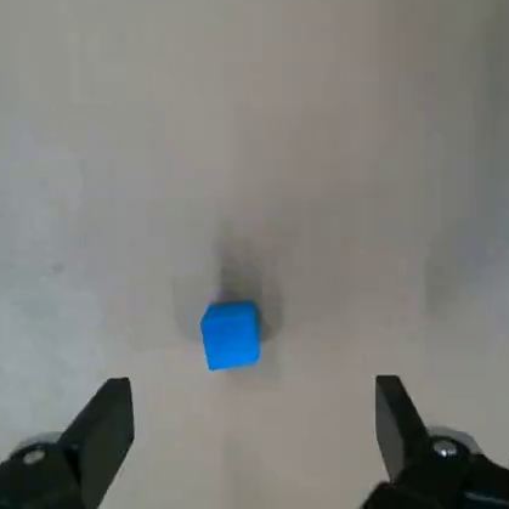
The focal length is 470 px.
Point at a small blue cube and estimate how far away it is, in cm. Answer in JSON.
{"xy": [228, 323], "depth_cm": 17.2}
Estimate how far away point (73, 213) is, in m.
0.189
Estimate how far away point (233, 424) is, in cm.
20.1
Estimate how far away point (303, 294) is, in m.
0.196
